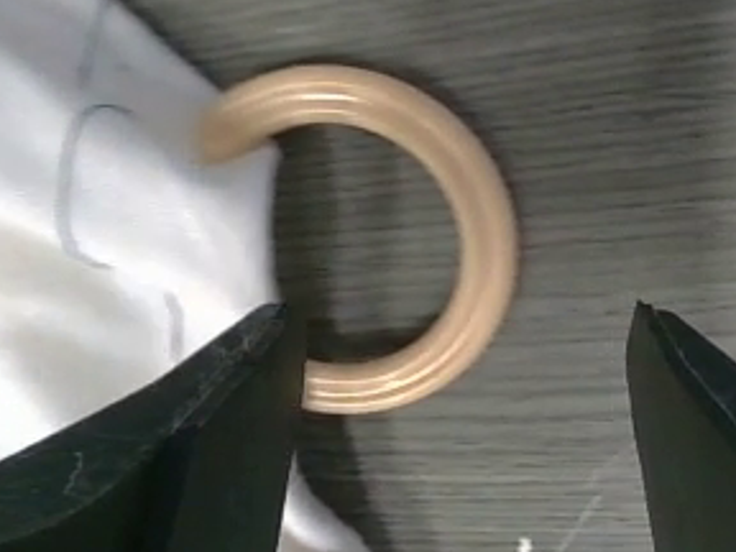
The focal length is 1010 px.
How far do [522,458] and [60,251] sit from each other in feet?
0.31

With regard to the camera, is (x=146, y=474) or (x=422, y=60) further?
(x=422, y=60)

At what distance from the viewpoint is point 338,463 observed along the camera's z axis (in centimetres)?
21.2

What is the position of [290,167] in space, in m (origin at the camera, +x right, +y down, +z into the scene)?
(-0.014, -0.020, 0.187)

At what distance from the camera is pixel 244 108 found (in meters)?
0.17

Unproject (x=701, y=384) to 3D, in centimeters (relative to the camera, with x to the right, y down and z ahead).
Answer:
(3.6, 1.2, 10.6)

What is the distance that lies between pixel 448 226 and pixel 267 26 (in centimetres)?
4.8

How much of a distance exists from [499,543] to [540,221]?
7.2 centimetres

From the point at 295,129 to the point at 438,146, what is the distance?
0.090ft

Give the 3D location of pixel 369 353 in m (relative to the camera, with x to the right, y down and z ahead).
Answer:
(0.001, 0.015, 0.198)

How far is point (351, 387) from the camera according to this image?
7.49 inches

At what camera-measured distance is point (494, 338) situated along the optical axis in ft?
0.62

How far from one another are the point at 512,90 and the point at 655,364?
0.201 feet

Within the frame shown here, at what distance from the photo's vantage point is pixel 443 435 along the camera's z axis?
0.20 metres

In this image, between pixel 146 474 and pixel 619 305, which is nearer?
pixel 146 474

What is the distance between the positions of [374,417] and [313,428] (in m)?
0.01

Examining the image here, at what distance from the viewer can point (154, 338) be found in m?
0.19

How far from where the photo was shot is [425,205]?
0.18m

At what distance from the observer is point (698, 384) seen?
0.11 meters

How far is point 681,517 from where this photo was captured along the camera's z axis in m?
0.11

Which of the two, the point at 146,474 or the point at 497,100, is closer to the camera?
the point at 146,474
